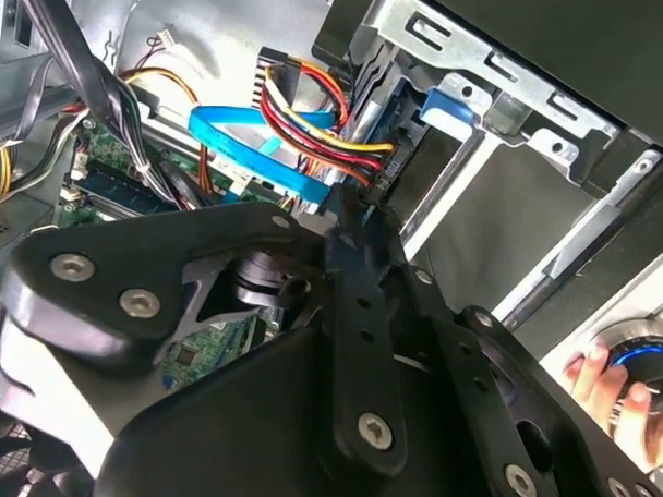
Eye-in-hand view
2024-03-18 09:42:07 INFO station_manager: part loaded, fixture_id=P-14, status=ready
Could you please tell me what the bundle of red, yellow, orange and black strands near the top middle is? It is a bundle of electrical wires.
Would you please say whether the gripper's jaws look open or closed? The gripper's jaws look closed, with their tips together.
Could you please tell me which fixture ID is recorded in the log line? Fixture ID P-14.
How far is pixel x=83, y=428 from where the picture was taken? Give it in metres. No need to be exact. Return JSON. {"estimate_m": 0.06}
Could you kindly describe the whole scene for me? A black robotic gripper reaches into the open metal case of what looks like a computer, with green circuit boards and several bundles of cables inside. A bright blue strap or cable lies near the gripper's tips, and there are metal brackets on the right. At the right edge, a person's hand is touching a round dial.
